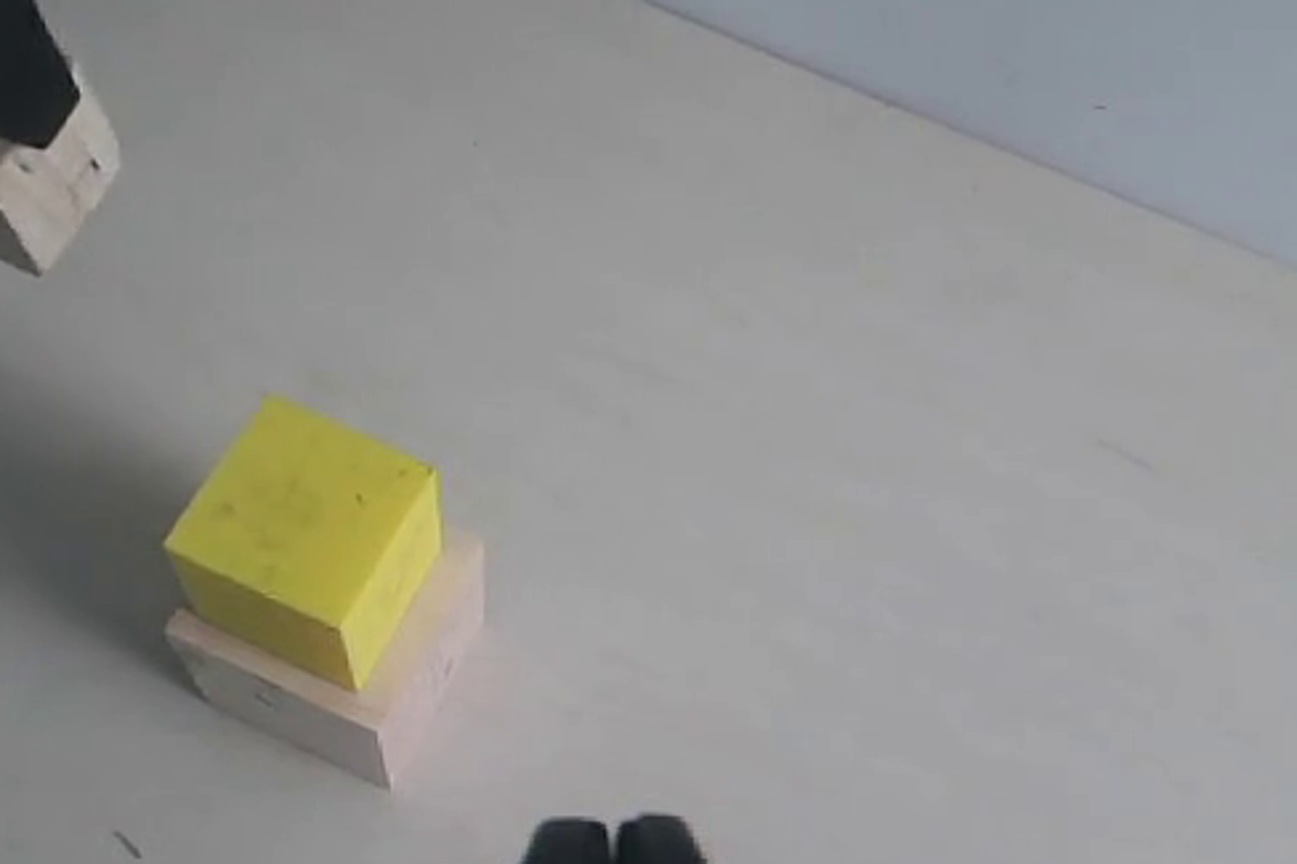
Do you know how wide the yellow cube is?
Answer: 3.0 inches
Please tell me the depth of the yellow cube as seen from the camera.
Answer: 15.6 inches
